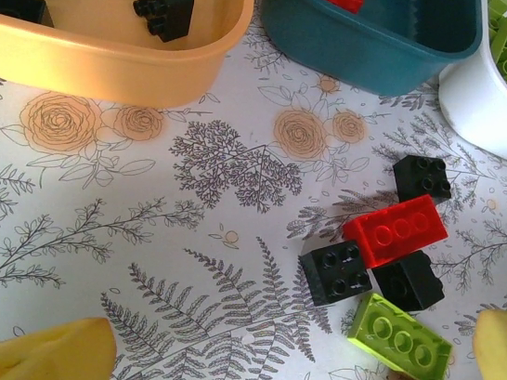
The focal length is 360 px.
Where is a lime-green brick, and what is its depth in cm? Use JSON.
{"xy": [383, 330], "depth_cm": 21.9}
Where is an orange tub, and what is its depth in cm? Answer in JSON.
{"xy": [100, 53], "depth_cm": 15.8}
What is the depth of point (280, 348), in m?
0.203
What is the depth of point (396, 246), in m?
0.228
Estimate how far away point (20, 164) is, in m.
0.189
